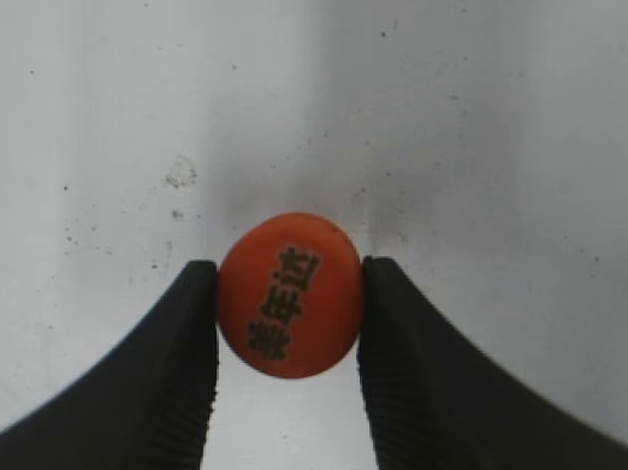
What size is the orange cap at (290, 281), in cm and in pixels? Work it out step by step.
True size ≈ 3.0 cm
Endpoints: (290, 214), (290, 378)
Size in pixels = 378 - 214 = 164 px
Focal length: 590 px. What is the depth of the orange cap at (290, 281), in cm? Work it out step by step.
Distance = focal length × true size / size in pixels = 590 × 3.0 / 164 = 10.8 cm
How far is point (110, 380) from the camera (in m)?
0.077
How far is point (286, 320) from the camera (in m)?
0.104
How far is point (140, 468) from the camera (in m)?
0.060
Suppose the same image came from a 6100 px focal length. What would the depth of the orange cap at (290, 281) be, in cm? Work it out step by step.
Distance = focal length × true size / size in pixels = 6100 × 3.0 / 164 = 111.6 cm
